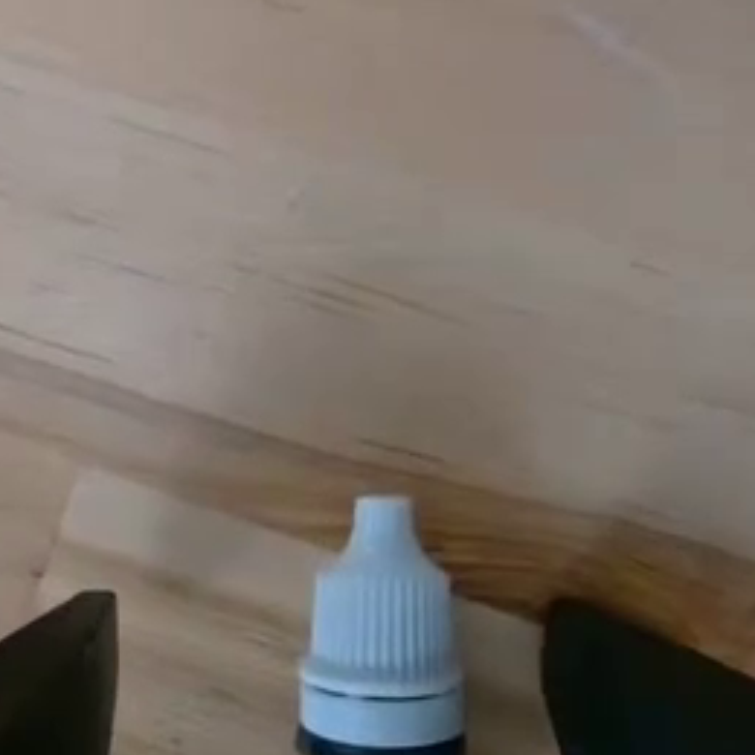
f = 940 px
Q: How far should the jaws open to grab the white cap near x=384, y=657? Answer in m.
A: approx. 0.015 m
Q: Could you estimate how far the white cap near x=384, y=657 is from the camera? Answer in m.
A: approx. 0.100 m
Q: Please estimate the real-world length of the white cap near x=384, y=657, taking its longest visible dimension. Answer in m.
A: approx. 0.022 m
